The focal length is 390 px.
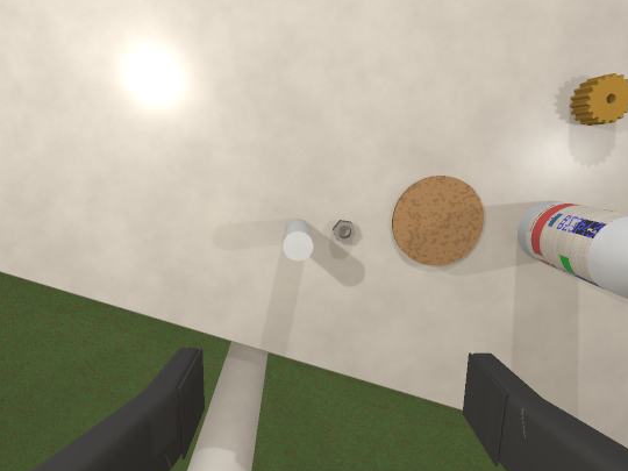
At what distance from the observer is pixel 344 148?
1.218ft

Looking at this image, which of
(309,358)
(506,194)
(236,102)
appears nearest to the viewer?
(236,102)

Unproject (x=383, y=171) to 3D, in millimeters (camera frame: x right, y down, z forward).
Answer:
(66, -61, 377)

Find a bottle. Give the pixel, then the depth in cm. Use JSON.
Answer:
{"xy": [600, 247], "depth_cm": 29.2}

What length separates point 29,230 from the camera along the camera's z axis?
37.3cm

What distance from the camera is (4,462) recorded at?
1.355m

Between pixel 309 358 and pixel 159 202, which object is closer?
pixel 159 202

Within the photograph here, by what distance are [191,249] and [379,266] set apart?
18.9cm

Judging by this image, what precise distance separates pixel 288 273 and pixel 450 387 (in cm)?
21.6

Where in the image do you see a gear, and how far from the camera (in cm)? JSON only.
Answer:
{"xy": [602, 99], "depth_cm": 35.2}

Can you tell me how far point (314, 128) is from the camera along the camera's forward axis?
1.202 ft

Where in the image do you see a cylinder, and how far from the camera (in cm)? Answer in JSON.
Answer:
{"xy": [298, 240], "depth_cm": 31.8}

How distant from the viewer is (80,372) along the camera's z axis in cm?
129.9

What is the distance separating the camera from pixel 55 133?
1.168ft

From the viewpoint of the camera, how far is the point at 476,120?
372 mm

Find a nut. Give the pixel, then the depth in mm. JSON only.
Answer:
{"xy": [344, 237], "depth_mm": 382}

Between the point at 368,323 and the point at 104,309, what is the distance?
1.142 meters

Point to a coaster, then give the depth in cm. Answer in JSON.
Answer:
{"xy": [437, 220], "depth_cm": 38.5}

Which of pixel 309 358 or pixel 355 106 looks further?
pixel 309 358

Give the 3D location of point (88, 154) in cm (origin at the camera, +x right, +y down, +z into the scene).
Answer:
(-21.2, -7.7, 36.1)

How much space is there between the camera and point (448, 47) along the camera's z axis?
358 millimetres

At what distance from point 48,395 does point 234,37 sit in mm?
1477
